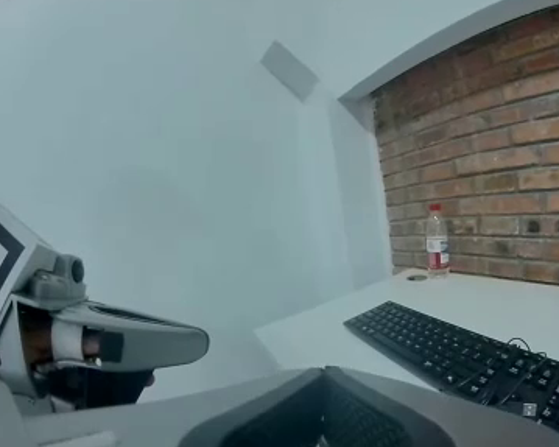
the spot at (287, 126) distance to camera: 896 millimeters.
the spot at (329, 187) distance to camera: 839 millimeters.
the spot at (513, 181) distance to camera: 425 millimeters.
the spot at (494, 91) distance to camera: 436 millimeters.
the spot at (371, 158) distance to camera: 856 millimeters.
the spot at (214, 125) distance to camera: 801 millimeters.
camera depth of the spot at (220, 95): 815 millimeters.
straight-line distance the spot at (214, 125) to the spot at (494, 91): 855 millimeters.
